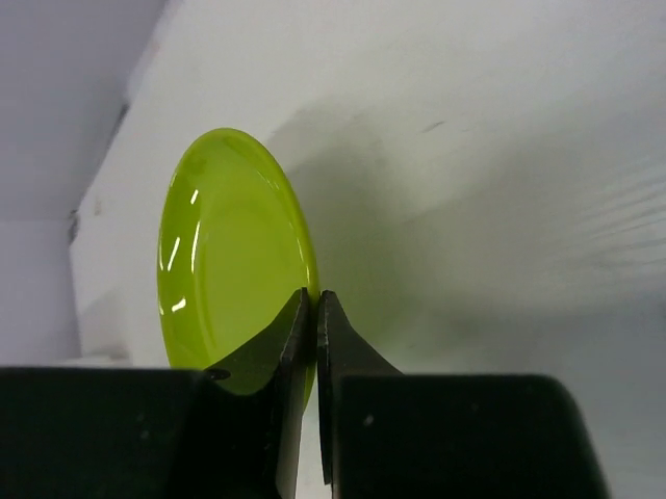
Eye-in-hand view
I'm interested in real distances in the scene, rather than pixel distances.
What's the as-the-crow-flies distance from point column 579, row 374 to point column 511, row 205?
Roughly 6.4 cm.
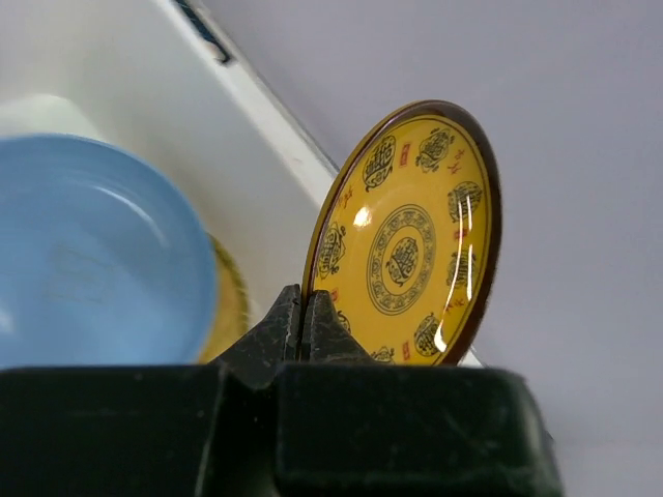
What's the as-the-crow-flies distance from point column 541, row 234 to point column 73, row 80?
Roughly 62.0 cm.
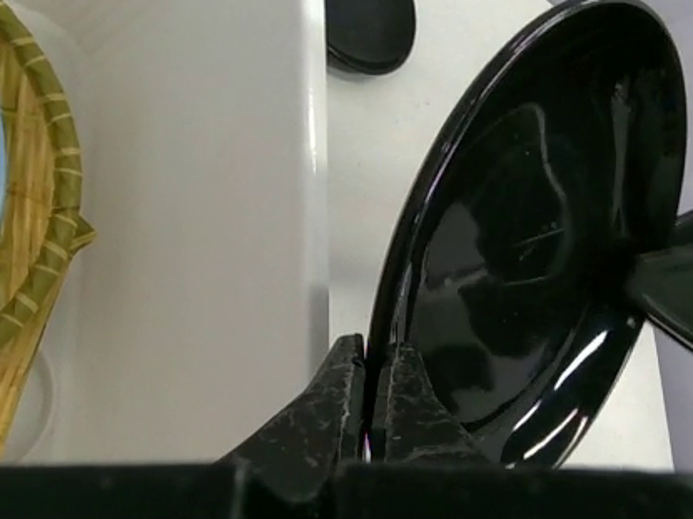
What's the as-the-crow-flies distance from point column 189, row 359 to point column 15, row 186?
Roughly 8.9 cm.
